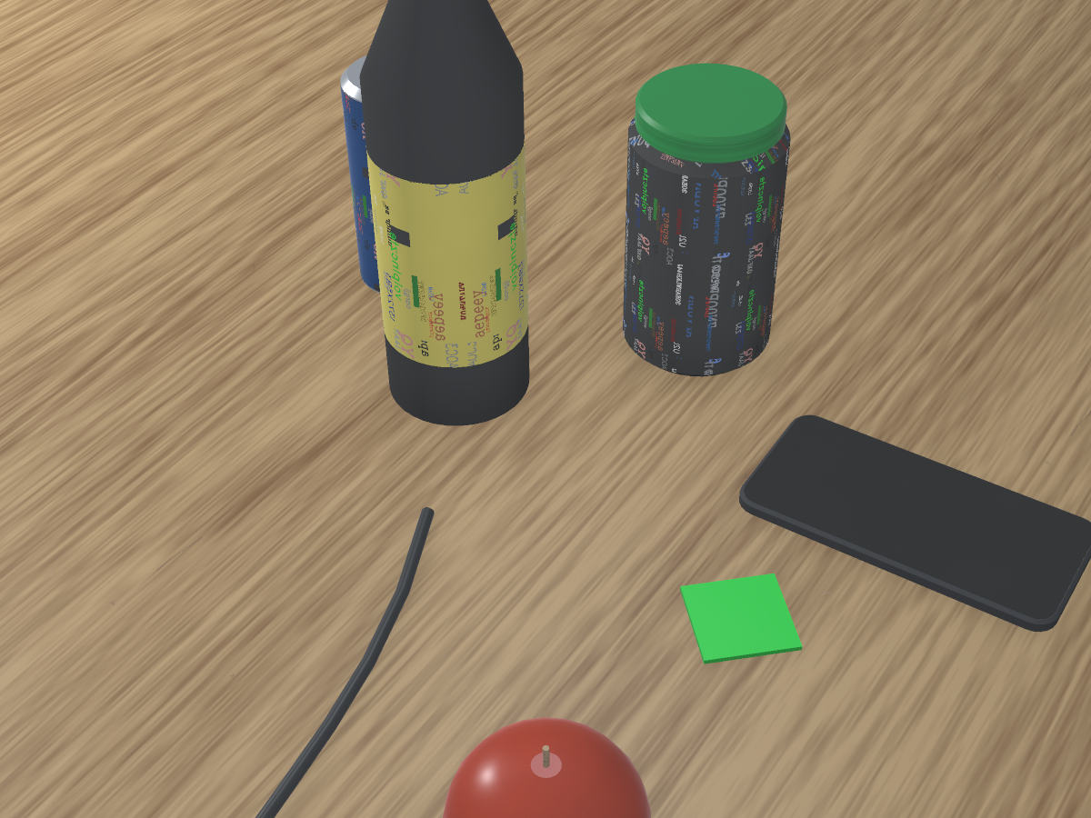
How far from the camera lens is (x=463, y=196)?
74.8 centimetres

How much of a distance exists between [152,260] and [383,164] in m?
0.261

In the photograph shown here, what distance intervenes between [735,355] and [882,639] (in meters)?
0.192

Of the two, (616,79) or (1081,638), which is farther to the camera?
(616,79)

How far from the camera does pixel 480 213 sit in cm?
75.7

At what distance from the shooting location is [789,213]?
3.231 feet

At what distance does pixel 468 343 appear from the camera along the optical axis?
2.641 feet

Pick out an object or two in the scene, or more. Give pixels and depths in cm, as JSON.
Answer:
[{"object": "jar", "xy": [704, 217], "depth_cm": 79.4}]

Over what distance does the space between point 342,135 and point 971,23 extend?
0.467 metres

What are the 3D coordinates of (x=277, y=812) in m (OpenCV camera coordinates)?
(-0.110, 0.166, 0.659)

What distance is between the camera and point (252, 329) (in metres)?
0.904

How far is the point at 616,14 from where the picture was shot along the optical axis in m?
1.179

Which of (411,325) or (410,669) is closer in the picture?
(410,669)

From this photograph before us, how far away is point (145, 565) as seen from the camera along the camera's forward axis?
768mm

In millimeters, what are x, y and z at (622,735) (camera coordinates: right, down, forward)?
(33, 141, 690)

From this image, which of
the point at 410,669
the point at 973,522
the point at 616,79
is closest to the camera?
the point at 410,669

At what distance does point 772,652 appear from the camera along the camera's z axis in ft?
2.369

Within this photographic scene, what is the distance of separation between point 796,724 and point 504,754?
15.7 centimetres
